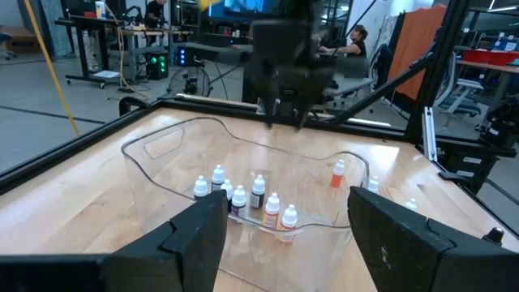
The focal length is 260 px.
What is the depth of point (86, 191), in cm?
37.7
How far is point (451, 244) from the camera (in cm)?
6.0
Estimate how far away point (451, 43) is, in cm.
61.4
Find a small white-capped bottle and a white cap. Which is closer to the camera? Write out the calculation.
Small white-capped bottle: at (271, 213), depth ~ 33.5 cm
White cap: at (219, 173), depth ~ 38.5 cm
Compare the depths: 33.5 < 38.5
Answer: small white-capped bottle
